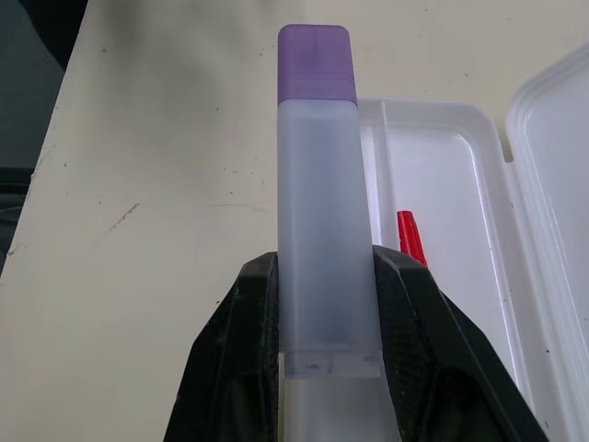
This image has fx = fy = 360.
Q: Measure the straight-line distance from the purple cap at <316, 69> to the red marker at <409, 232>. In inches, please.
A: Around 3.0in, point to point.
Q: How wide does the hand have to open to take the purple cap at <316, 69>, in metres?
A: Best guess: 0.022m.
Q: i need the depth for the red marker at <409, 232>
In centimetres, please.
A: I'd say 14.9cm.
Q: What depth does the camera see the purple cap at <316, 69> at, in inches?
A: 4.3in, roughly.
